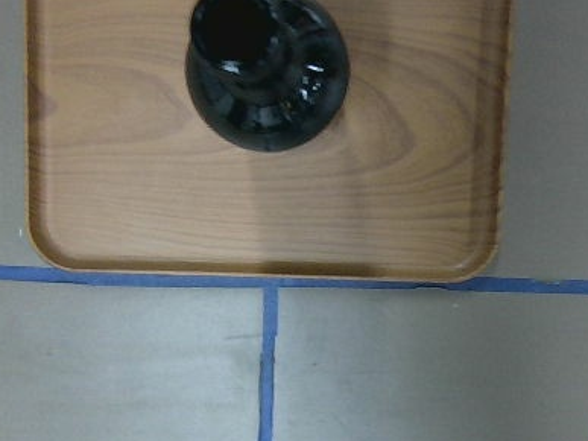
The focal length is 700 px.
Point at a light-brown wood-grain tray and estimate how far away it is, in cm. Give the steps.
Position in the image: (135, 187)
Endpoints: (28, 93), (503, 109)
Apparent size = sqrt((503 - 28)^2 + (109 - 93)^2) = 475 px
Real size: about 31.1 cm
Depth = focal length * real size / apparent size = 700 * 31.1 / 475 = 45.8 cm
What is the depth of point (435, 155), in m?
0.467
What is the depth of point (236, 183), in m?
0.467
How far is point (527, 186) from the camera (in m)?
0.472
